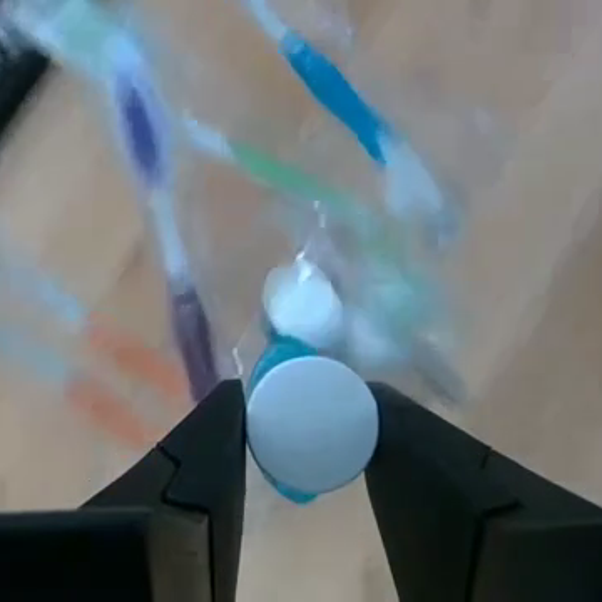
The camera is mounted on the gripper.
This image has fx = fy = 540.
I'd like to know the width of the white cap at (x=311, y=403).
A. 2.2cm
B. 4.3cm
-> A
